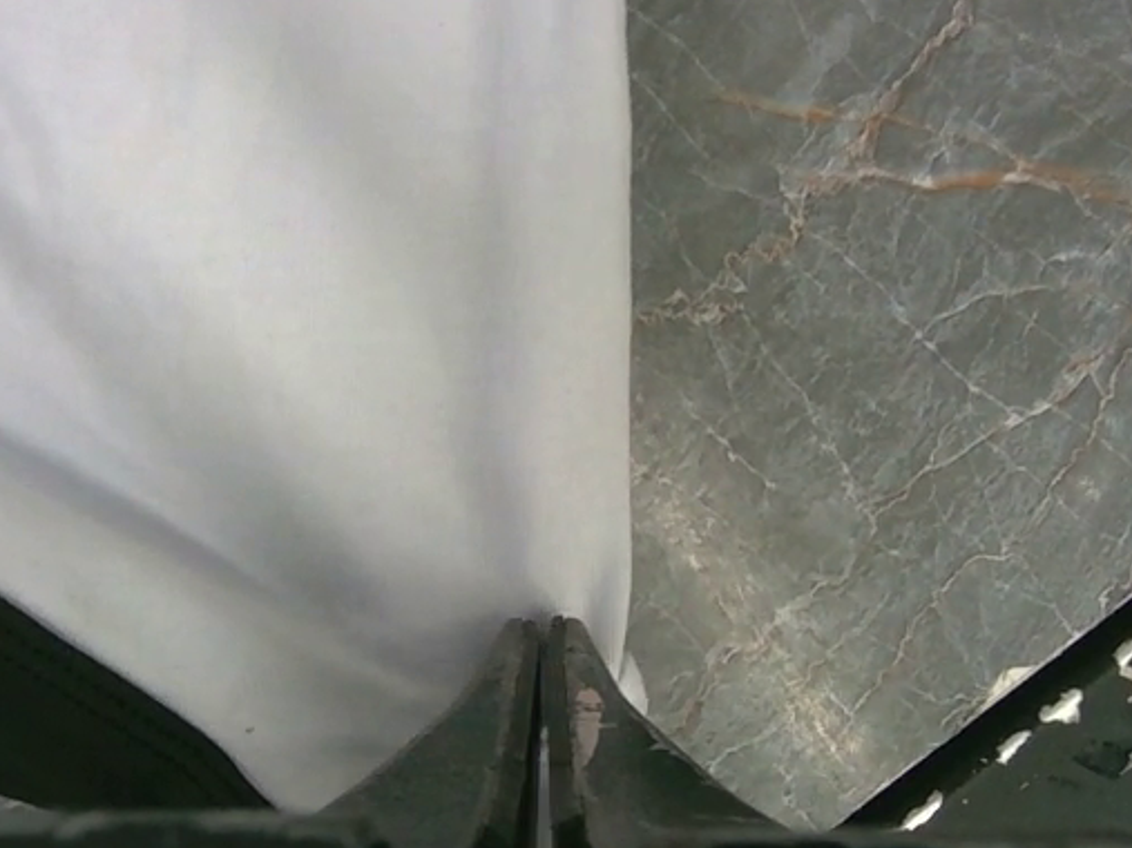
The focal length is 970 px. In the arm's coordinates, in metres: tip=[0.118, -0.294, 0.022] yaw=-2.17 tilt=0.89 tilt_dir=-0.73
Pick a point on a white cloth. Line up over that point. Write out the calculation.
White cloth: pixel (128, 264)
Going straight down, the gripper lands at: (534, 637)
Gap right in the image: about -0.061 m
Gap up in the image: about 0.056 m
Image right, in the arm's axes = (cos(yaw), sin(yaw)) = (cos(-2.17), sin(-2.17)) = (-0.564, -0.826)
Image up, in the arm's axes = (-sin(yaw), cos(yaw)) = (0.826, -0.564)
Move = gap right * image right + gap up * image up = -0.061 * (-0.564, -0.826) + 0.056 * (0.826, -0.564) = (0.081, 0.019) m
Target = tip + move = (0.118, -0.294) + (0.081, 0.019) = (0.199, -0.275) m
Distance to move = sqrt(0.081^2 + 0.019^2) = 0.083 m
Lined up before the move (within 0.02 m)? 0.083 >= 0.02, so no
